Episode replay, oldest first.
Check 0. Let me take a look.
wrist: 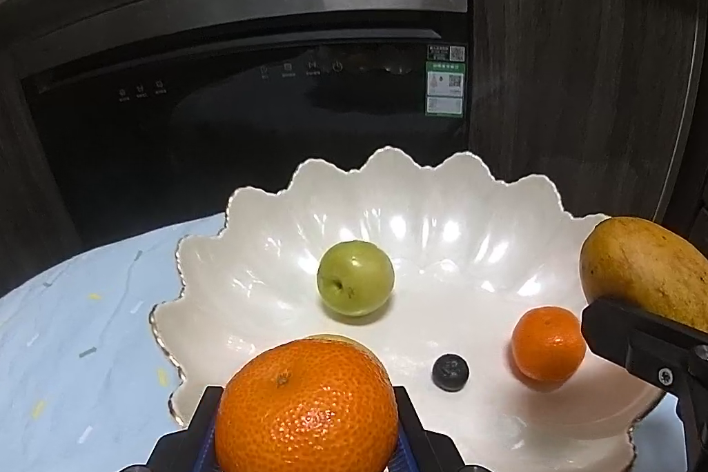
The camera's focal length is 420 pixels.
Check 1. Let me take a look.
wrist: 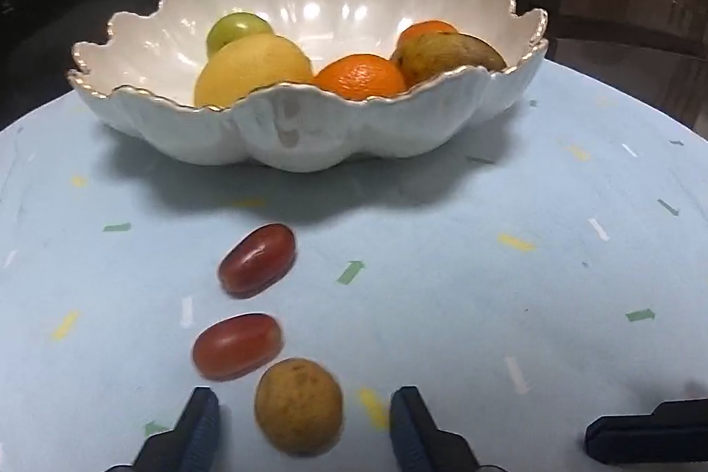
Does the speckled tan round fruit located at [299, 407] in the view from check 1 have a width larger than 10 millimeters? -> Yes.
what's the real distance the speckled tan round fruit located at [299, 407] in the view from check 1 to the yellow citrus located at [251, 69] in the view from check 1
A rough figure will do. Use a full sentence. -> Measured in 3D, the distance from the speckled tan round fruit located at [299, 407] in the view from check 1 to the yellow citrus located at [251, 69] in the view from check 1 is 147 millimeters.
